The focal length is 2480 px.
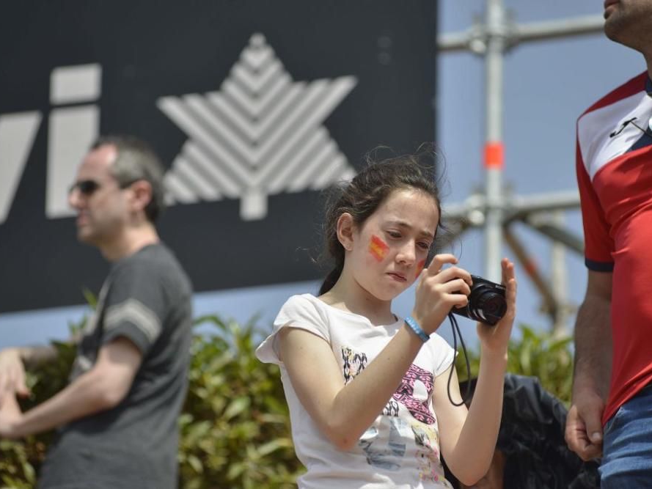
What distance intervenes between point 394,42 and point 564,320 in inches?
212

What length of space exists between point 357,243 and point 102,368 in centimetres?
266

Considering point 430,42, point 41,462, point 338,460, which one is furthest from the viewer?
point 430,42

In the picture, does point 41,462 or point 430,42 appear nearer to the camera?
point 41,462

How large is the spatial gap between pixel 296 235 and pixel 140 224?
273 cm

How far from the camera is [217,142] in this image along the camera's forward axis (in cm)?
1288

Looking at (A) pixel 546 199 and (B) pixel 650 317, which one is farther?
(A) pixel 546 199

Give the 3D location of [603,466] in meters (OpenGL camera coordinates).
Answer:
(0.63, -0.50, -5.62)

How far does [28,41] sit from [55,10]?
228mm

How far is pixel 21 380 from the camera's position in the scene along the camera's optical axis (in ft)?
30.9

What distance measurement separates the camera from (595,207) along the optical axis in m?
6.29

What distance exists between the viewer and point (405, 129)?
12.2 metres

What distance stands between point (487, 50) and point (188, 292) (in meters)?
4.43

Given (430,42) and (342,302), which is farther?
(430,42)

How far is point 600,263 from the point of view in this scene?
252 inches

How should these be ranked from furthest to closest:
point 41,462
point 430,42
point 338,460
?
point 430,42
point 41,462
point 338,460

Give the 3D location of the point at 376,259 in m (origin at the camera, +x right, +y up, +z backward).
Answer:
(0.11, -0.03, -5.58)

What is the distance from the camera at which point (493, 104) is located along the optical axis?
12810 mm

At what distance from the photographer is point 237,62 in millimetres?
13013

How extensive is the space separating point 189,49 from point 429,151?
6.91 metres

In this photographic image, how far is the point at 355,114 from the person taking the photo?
12.4 metres

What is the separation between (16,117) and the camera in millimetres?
13591

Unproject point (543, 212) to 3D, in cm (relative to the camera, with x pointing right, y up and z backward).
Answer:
(112, 16, -1278)
